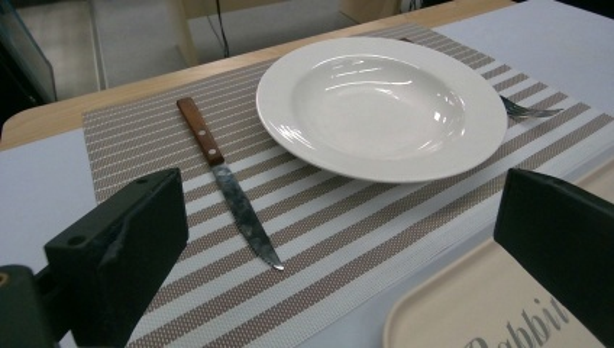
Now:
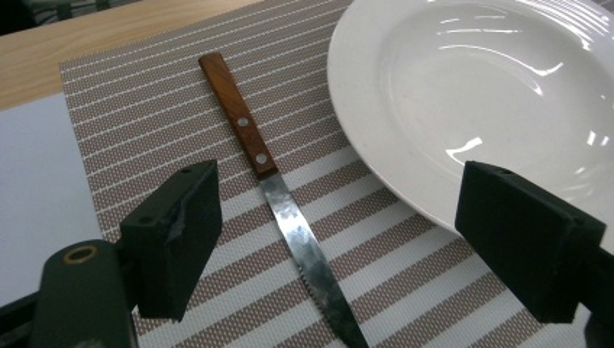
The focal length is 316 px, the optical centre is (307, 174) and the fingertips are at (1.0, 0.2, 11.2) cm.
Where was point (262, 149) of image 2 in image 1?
[213, 146]
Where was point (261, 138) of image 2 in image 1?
[214, 142]
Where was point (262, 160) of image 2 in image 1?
[213, 152]
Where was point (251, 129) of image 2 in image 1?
[207, 136]
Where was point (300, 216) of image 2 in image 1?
[238, 185]
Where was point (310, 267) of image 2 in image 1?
[241, 214]
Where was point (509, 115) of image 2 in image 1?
[382, 115]
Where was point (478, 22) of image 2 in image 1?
[354, 67]
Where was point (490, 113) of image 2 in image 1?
[370, 117]
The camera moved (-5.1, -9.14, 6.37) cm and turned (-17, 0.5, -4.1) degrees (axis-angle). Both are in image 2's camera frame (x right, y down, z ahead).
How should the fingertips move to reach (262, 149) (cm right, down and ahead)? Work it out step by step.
Match in image 1: (213, 146)
Lens distortion: small
Corrected for the turn = (213, 146) rotated by (17, -0.5, 4.1) degrees = (208, 38)
Disparity in y = 38 − 149 = -111 px
Pixels from centre = 38 − 174 = -136 px
Depth = (focal length × move down − pixels from centre × move ahead) / disparity = (316 × (-9.14) − (-136) × 6.37) / (-111) = (-2888.24 − (-866.32)) / (-111) = -2021.92 / (-111) = 18.2 cm
Right of the camera = (x − centre x) × depth / focal length = (262 − 307) × 18.2 / 316 = -2.6 cm
Down from the camera = (y − centre y) × depth / focal length = (149 − 174) × 18.2 / 316 = -1.4 cm
From the fingertips = (right, down, depth) − fingertips = (-2.6, -1.4, 18.2) − (1.0, 0.2, 11.2) = (-3.6, -1.6, 7.0) cm
Between the fingers? no
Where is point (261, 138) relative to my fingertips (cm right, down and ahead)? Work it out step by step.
Match in image 1: (214, 142)
Lens distortion: small
Corrected for the turn = (214, 142) rotated by (17, -0.5, 4.1) degrees = (209, 34)
Disparity in y = 34 − 138 = -104 px
Pixels from centre = 34 − 174 = -140 px
Depth = (focal length × move down − pixels from centre × move ahead) / disparity = (316 × (-9.14) − (-140) × 6.37) / (-104) = (-2888.24 − (-891.8)) / (-104) = -1996.44 / (-104) = 19.2 cm
Right of the camera = (x − centre x) × depth / focal length = (261 − 307) × 19.2 / 316 = -2.8 cm
Down from the camera = (y − centre y) × depth / focal length = (138 − 174) × 19.2 / 316 = -2.2 cm
From the fingertips = (right, down, depth) − fingertips = (-2.8, -2.2, 19.2) − (1.0, 0.2, 11.2) = (-3.8, -2.4, 8.0) cm
Between the fingers? no
